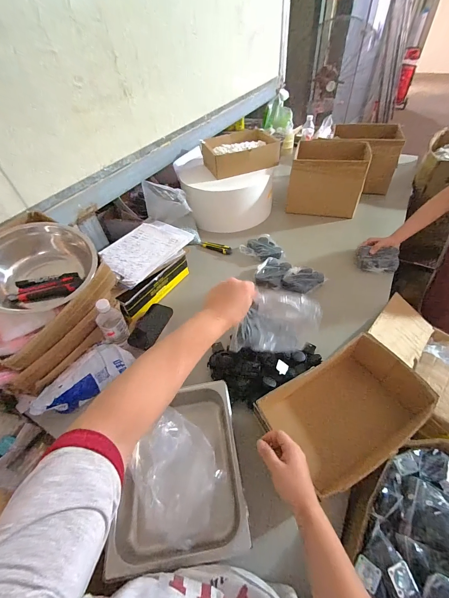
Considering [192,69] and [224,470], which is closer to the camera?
[224,470]

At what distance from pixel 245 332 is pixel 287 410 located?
10.72 inches

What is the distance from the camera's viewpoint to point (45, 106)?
2.303 ft

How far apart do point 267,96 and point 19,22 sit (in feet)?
5.232

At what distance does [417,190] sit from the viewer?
1375 mm

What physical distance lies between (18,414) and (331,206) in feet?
4.457

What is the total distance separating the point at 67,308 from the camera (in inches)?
23.77

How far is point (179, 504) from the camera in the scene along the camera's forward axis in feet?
1.711

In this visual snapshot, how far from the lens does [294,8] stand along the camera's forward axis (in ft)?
6.376

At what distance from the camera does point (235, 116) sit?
5.160 feet

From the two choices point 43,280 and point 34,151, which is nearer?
point 43,280

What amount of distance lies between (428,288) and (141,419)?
4.599ft

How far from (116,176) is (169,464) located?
36.54 inches

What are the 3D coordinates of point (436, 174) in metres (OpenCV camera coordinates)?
(1.022, -0.600, 1.269)

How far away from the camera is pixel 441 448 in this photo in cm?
55.4

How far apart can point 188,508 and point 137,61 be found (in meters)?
1.286

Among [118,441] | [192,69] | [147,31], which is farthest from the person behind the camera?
[192,69]

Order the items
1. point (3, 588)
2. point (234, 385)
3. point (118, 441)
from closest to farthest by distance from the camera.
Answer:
point (3, 588) → point (118, 441) → point (234, 385)

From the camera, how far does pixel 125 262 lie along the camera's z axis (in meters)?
0.889

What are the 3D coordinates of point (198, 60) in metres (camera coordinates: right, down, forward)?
(-0.113, -1.027, 1.137)

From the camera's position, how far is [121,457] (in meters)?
0.293

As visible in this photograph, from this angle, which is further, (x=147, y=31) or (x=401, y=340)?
(x=147, y=31)

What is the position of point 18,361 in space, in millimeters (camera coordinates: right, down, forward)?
(-439, 133, 563)
